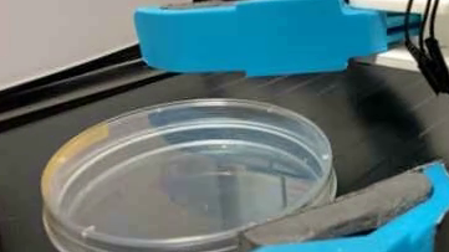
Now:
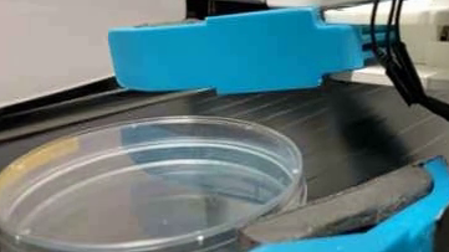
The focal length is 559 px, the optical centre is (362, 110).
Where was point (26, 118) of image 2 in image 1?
[51, 93]
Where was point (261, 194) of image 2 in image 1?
[295, 176]
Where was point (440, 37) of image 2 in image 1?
out of view
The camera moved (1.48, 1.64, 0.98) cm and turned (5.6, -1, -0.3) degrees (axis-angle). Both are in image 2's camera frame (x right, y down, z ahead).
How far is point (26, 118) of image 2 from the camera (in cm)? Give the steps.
Match in image 1: (51, 93)
Lens distortion: small
With the camera's turn undone = (51, 93) rotated by (-5.6, 1, 0.3) degrees = (63, 146)
Shift in x = 63 - 26 = 37 px
Pixels from centre = 63 - 362 = -299 px
Depth = (focal length × move right - pixels from centre × move ahead) / shift = (559 × 1.48 - (-299) × 0.98) / 37 = (827.32 - (-293.02)) / 37 = 1120.34 / 37 = 30.3 cm
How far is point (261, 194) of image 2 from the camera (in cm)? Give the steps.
Match in image 1: (295, 176)
Lens distortion: small
With the camera's turn undone = (295, 176) rotated by (-5.6, 1, 0.3) degrees = (303, 232)
Shift in x = 303 - 261 = 42 px
Pixels from centre = 303 - 362 = -59 px
Depth = (focal length × move right - pixels from centre × move ahead) / shift = (559 × 1.48 - (-59) × 0.98) / 42 = (827.32 - (-57.82)) / 42 = 885.14 / 42 = 21.1 cm
